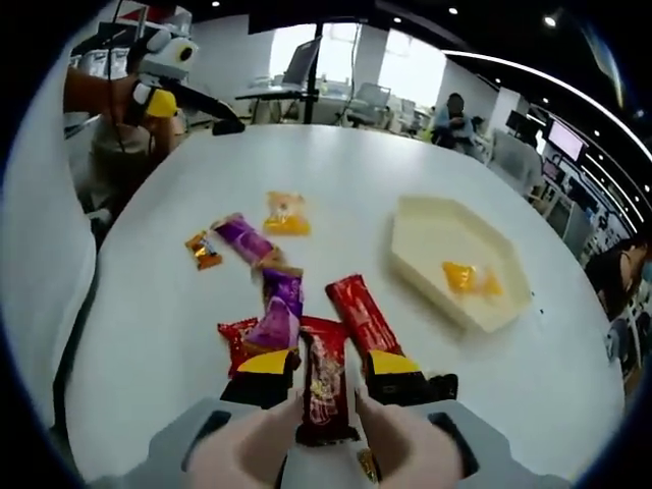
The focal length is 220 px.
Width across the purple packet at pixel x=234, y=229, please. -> 2.7 cm
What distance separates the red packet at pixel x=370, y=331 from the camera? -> 15.0 cm
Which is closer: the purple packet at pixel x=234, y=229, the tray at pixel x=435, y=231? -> the purple packet
